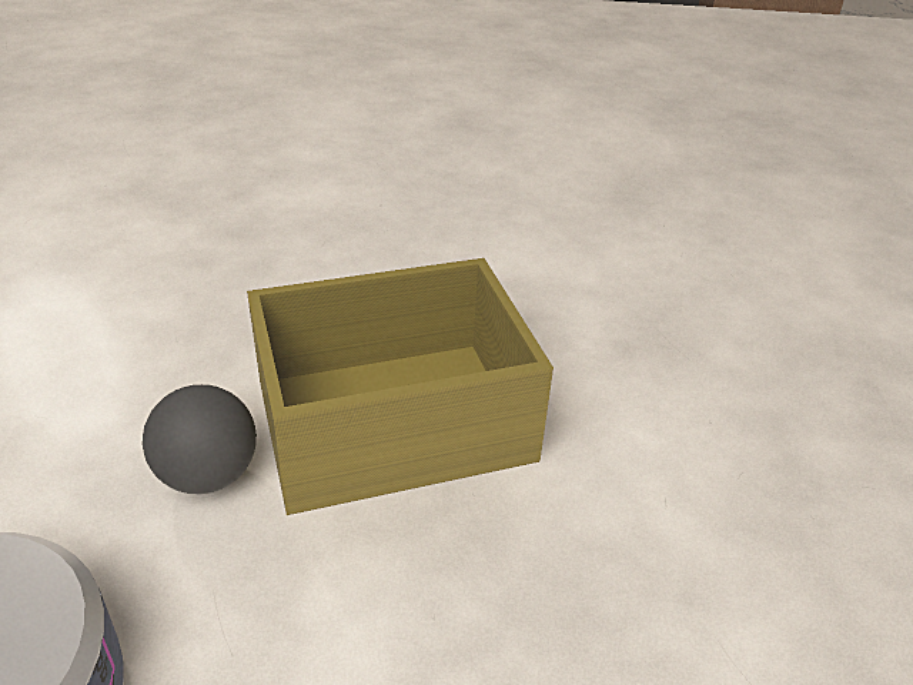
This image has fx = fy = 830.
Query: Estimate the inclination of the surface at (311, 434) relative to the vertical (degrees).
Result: about 0°
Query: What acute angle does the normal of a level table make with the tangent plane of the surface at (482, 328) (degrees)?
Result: about 0°
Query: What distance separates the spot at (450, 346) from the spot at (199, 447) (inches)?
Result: about 5.0 inches
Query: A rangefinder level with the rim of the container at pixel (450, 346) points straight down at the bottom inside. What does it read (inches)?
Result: about 1.7 inches
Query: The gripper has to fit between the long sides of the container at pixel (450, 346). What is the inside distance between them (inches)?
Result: about 2.7 inches
